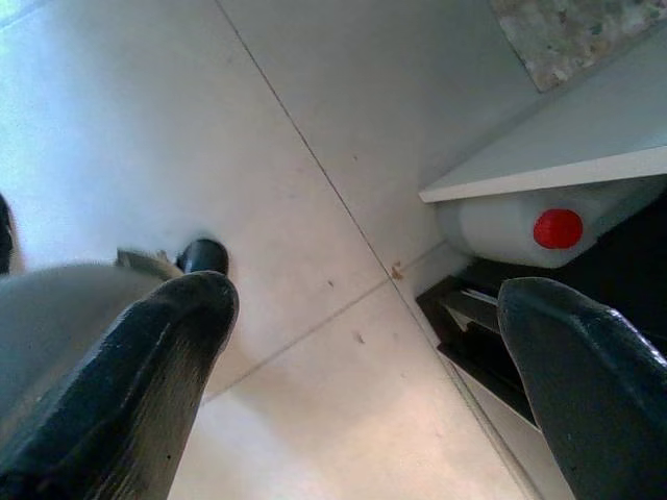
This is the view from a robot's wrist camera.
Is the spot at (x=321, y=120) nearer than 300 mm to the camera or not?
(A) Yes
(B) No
(B)

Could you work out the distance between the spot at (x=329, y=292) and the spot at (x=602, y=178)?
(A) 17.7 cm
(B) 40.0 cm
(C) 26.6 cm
(B)

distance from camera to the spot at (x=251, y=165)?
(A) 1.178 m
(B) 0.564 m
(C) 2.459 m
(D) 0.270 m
(B)

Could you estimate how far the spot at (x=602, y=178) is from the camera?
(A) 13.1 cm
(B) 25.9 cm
(B)

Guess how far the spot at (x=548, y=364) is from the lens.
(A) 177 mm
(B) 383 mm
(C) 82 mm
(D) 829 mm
(C)

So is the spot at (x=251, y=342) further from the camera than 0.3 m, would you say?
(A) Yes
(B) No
(A)

